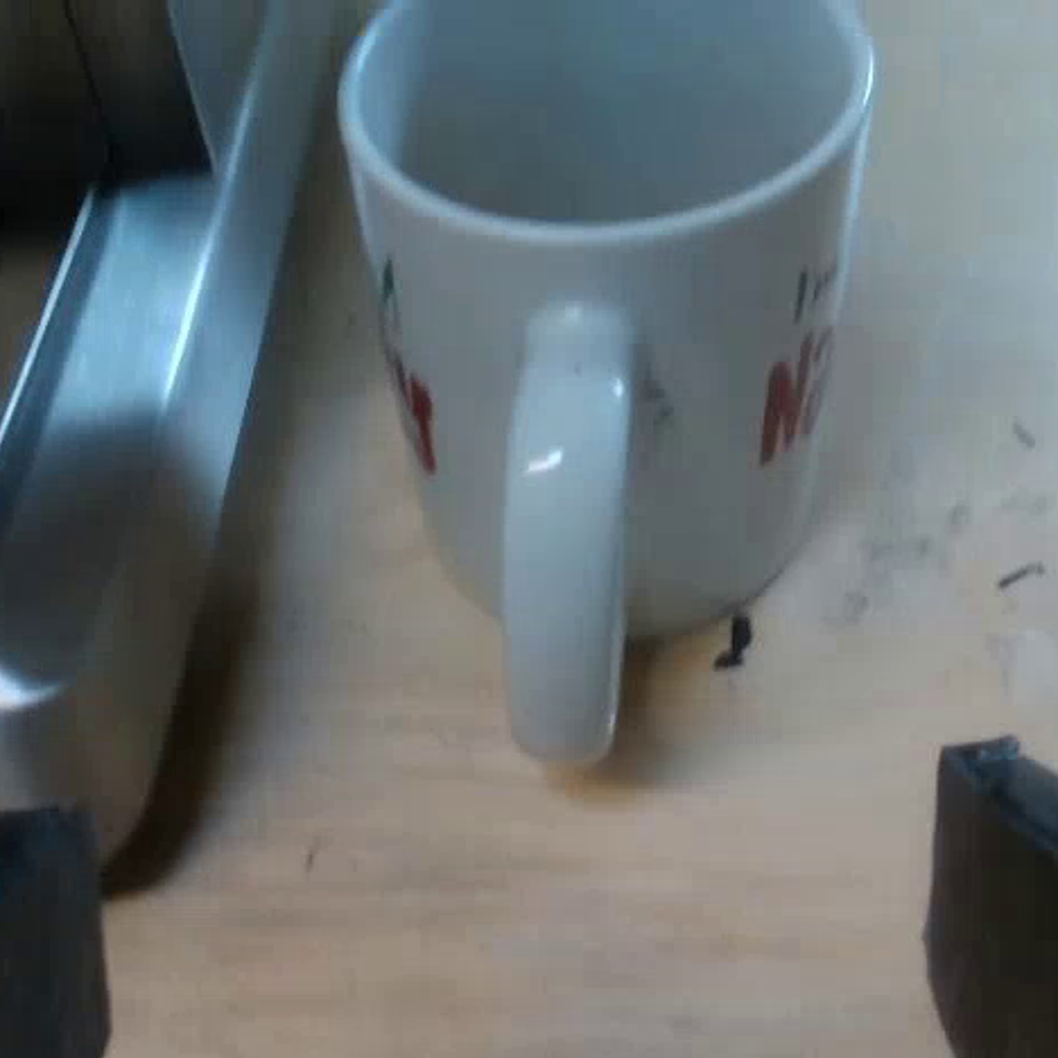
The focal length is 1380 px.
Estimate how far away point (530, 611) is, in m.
0.192
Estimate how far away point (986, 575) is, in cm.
26.8
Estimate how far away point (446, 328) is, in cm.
21.2
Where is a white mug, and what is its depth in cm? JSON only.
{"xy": [606, 186], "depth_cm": 26.6}
